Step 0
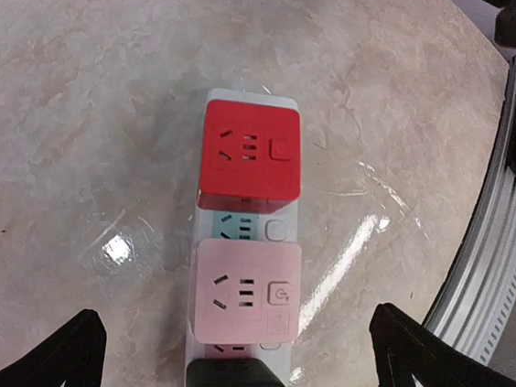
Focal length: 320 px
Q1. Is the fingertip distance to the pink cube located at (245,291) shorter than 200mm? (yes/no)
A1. yes

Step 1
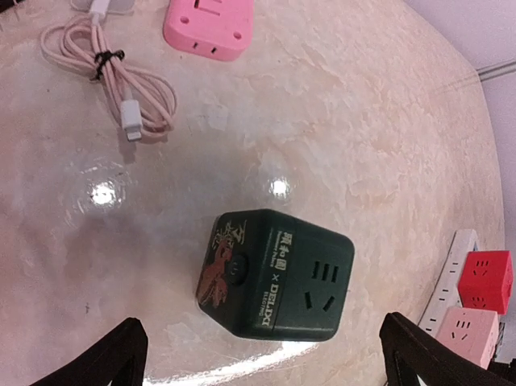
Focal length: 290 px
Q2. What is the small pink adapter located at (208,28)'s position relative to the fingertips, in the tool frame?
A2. left 32mm, up 112mm, forward 121mm

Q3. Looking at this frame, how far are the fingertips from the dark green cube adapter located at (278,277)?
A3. about 25mm

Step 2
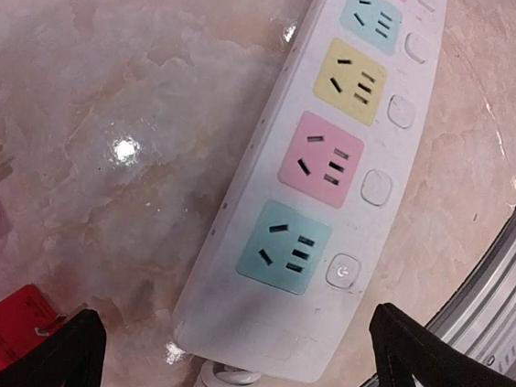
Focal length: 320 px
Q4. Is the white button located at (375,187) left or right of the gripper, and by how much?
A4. right 66mm

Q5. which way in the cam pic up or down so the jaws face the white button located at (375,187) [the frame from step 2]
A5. up

